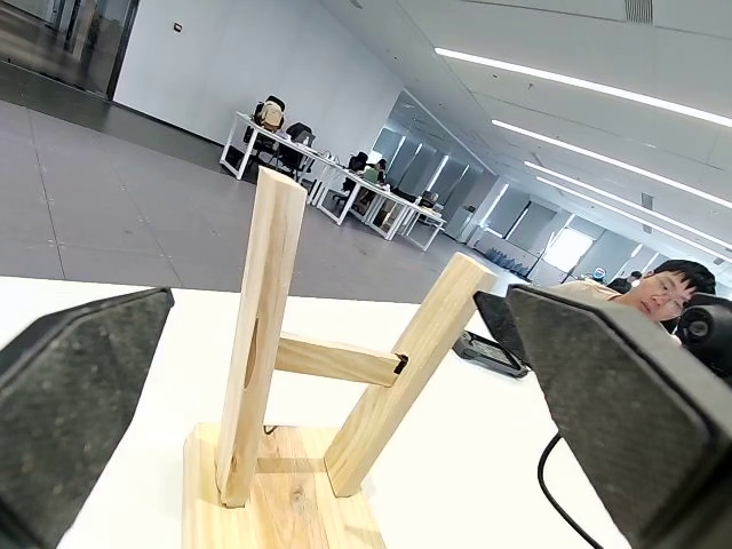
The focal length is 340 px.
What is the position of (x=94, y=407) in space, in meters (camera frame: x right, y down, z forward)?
(-0.050, 0.022, 0.065)

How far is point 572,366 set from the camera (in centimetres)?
6.8

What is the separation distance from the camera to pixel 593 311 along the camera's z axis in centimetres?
6.5

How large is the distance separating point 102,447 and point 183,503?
0.20 metres

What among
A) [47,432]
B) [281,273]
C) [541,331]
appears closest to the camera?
[47,432]

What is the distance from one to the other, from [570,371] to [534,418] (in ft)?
2.22

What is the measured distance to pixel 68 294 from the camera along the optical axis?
0.34 meters

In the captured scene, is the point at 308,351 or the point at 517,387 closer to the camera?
the point at 308,351

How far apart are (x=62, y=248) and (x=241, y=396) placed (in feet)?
5.49

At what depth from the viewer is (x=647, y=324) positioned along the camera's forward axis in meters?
0.06

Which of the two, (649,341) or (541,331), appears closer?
(649,341)

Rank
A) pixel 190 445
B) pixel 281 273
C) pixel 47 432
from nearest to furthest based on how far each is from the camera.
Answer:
pixel 47 432, pixel 281 273, pixel 190 445

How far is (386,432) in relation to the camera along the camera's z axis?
10.32 inches

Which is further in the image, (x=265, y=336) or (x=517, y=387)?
(x=517, y=387)

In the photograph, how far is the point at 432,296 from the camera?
0.25m

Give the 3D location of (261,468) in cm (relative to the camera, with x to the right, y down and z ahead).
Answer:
(-7.7, 13.5, 26.3)

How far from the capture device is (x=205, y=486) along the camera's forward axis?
23.1 centimetres

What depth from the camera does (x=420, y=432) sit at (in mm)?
437

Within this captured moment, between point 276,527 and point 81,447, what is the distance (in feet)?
0.70

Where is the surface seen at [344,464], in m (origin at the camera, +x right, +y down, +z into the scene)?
(-0.015, 0.140, 0.276)

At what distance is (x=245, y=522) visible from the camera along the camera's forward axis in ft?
0.73

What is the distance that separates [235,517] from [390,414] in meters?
0.12

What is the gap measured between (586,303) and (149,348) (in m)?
0.10
